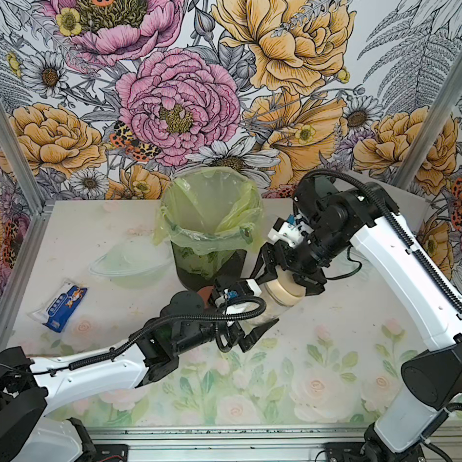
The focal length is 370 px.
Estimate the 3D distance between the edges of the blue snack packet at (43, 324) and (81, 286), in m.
0.130
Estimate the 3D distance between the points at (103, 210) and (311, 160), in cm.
68.9
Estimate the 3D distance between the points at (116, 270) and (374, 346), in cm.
71.6
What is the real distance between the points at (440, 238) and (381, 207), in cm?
67.9
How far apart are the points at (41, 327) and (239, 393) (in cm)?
51.5
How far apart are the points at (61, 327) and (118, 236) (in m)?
0.326
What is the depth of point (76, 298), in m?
0.975
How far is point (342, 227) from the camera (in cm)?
54.4
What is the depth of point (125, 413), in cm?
81.9
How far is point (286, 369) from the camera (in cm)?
88.4
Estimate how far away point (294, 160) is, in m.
1.155
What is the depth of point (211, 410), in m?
0.825
